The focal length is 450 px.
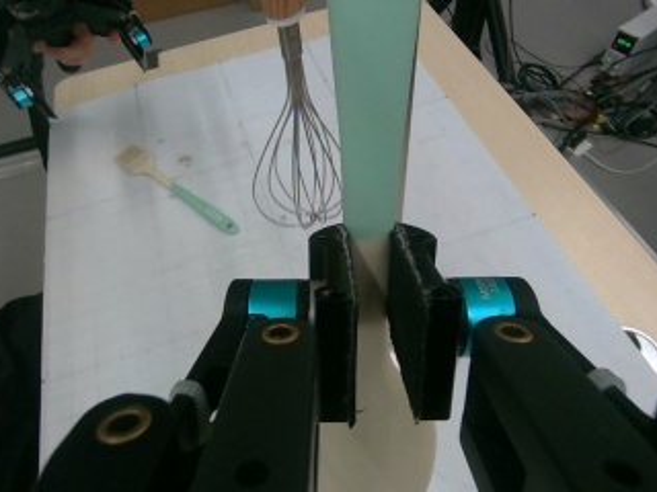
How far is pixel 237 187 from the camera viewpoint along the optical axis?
50.7 cm

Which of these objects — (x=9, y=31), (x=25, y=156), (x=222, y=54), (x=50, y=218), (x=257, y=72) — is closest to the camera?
(x=9, y=31)

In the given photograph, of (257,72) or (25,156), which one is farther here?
(25,156)

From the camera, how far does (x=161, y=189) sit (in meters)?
0.51

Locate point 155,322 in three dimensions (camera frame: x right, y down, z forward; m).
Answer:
(-0.165, 0.073, 0.422)

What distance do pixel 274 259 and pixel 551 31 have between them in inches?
67.00

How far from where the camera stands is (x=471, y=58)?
62.5 cm

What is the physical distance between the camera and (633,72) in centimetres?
144.2

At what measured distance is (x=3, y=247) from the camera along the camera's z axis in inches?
49.56

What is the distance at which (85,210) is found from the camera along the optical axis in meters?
0.51

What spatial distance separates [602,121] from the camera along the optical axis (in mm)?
1350

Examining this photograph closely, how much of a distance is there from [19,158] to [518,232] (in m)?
1.58

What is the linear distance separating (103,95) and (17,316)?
0.32 meters

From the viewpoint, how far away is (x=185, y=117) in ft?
1.89

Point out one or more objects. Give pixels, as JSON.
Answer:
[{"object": "beige blade", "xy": [370, 93]}]

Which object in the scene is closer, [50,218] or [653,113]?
[50,218]

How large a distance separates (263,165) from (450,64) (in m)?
0.30

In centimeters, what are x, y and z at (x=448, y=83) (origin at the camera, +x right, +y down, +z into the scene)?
(16.0, -21.7, 59.4)
